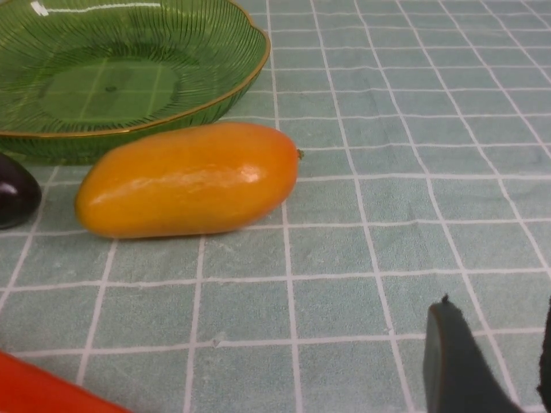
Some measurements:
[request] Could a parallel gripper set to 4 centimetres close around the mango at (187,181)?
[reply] no
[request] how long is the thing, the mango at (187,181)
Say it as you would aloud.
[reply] eleven centimetres
